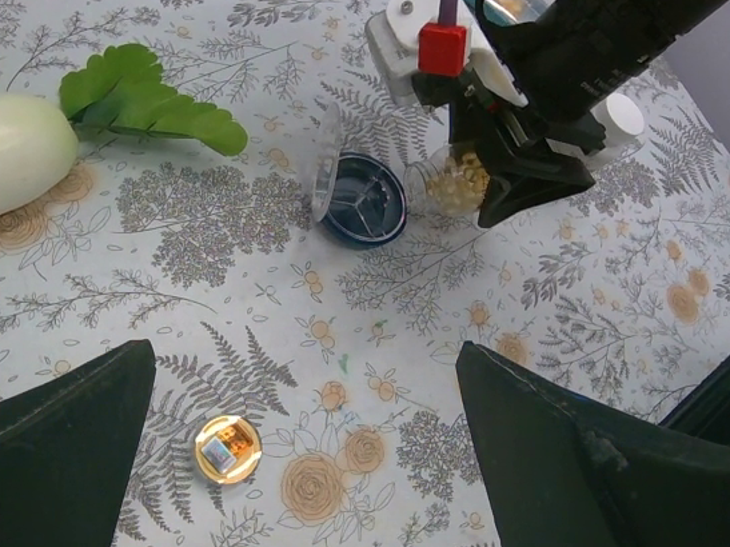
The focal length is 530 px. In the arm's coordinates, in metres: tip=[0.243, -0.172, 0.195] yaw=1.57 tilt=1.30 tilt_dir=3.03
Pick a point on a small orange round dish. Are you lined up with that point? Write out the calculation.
Small orange round dish: at (228, 446)
Where the gripper would land if lowered vertically: (200, 429)
Error right in the image ≈ 0.016 m
Error up in the image ≈ -0.008 m
Image right, in the arm's axes = (cos(yaw), sin(yaw)) = (cos(1.57), sin(1.57)) = (0.001, 1.000)
Image up, in the arm's axes = (-sin(yaw), cos(yaw)) = (-1.000, 0.001)
Move = error right × image right + error up × image up = 0.016 × (0.001, 1.000) + (-0.008) × (-1.000, 0.001) = (0.008, 0.016) m
New position = tip + move = (0.243, -0.172) + (0.008, 0.016) = (0.251, -0.156) m
Distance to move = √(0.008² + 0.016²) = 0.018 m
Lined up (within 0.02 m)? 0.018 < 0.02, so yes
